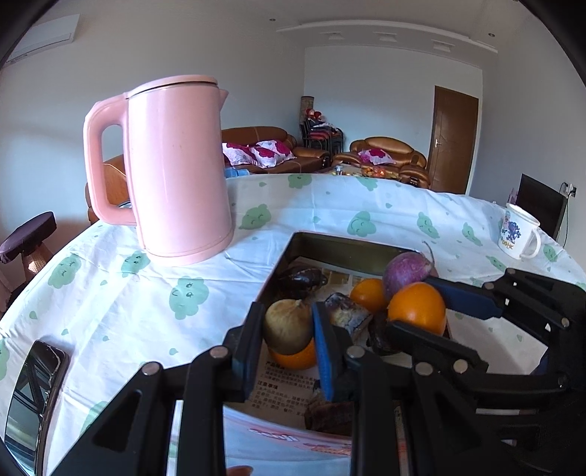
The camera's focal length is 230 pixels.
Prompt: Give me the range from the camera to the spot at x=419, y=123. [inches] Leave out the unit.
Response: 129.1

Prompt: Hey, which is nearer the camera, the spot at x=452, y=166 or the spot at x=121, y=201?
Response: spot at x=121, y=201

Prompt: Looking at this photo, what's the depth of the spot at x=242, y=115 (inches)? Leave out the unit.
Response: 114.7

